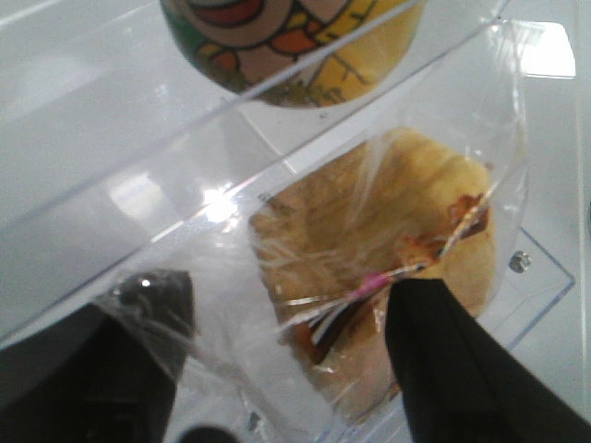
**Give me the direct distance from pixel (526, 97) to pixel (394, 226). Measure in centimeters. Format: JSON**
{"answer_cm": 31.6}

**Give me the direct distance from pixel (370, 162) to pixel (216, 168). Measure in centimeters. Format: JSON**
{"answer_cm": 19.1}

**Give me the direct distance from pixel (444, 225) to pixel (367, 75). Measure in centimeters. Format: JSON**
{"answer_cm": 5.3}

